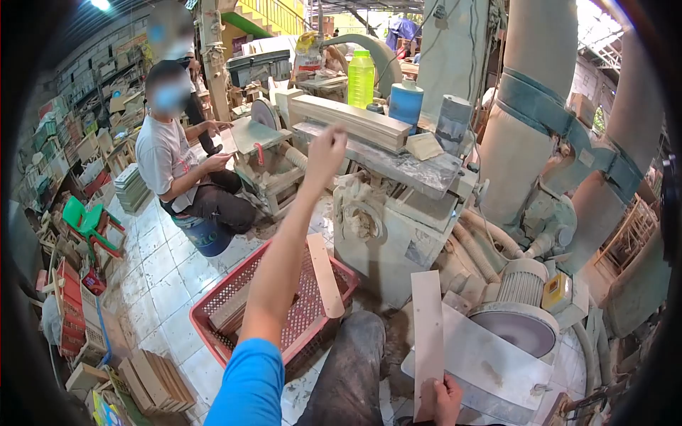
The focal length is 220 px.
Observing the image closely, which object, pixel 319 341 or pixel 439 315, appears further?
pixel 319 341

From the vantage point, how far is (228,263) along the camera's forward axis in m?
1.166

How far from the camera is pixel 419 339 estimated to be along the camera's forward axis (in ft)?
1.298

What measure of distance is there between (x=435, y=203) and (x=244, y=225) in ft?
2.815

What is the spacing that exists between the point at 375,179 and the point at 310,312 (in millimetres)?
739

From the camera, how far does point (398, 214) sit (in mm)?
646

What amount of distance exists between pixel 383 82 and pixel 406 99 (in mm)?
860

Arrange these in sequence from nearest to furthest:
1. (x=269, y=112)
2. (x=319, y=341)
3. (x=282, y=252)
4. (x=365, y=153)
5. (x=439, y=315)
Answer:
(x=282, y=252)
(x=439, y=315)
(x=365, y=153)
(x=319, y=341)
(x=269, y=112)

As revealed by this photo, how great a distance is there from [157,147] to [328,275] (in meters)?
0.845

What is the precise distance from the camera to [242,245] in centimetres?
125.1

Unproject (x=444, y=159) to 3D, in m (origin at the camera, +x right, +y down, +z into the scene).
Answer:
(0.260, -0.140, 0.524)

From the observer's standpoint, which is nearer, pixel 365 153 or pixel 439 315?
pixel 439 315

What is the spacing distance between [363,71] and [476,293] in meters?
0.881

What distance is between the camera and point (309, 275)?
44.08 inches

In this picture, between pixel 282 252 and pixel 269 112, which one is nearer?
pixel 282 252

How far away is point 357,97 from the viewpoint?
0.707 m

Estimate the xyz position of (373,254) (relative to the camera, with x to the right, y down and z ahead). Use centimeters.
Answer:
(10.9, 16.3, 82.7)

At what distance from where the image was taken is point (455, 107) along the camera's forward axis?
47.9 cm

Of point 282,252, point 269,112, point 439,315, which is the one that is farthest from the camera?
point 269,112

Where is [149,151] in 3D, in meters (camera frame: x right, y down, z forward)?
(-0.769, -0.236, 0.568)

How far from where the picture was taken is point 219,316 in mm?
748

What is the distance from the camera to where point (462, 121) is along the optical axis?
0.497m

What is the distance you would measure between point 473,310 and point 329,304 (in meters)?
0.475
